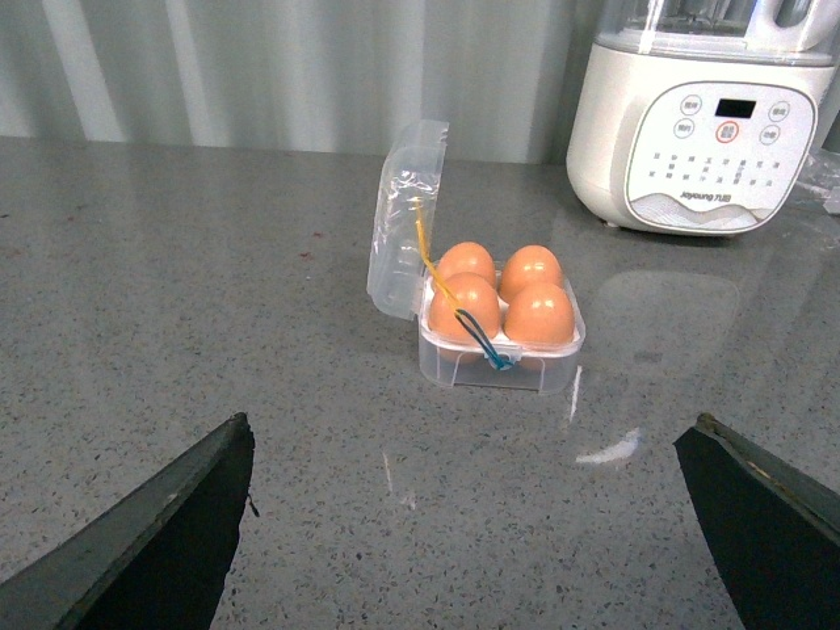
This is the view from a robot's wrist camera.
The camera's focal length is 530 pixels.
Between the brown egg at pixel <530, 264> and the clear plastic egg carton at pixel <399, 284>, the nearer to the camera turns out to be the clear plastic egg carton.
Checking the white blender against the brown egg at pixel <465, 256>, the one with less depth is the brown egg.
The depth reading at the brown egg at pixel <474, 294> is 29.7 centimeters.
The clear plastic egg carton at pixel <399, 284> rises 13.6 centimeters from the tabletop.
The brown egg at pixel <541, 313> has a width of 3.8 centimeters.
